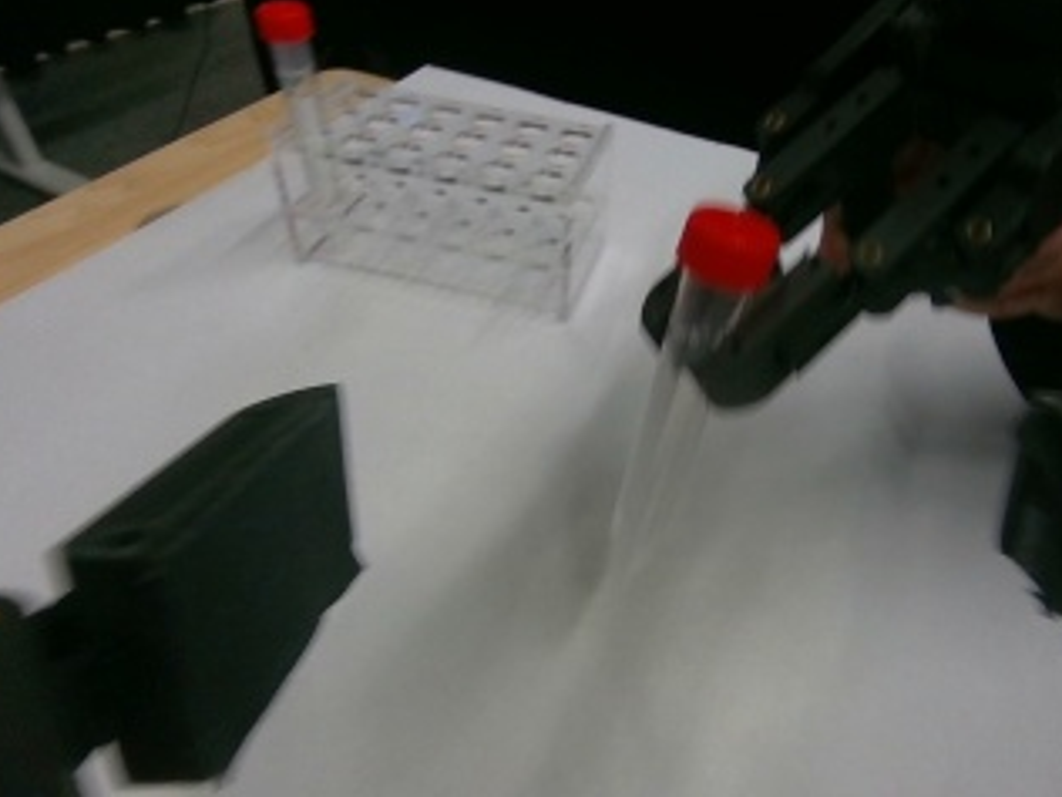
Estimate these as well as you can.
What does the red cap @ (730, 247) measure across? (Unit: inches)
0.8 inches

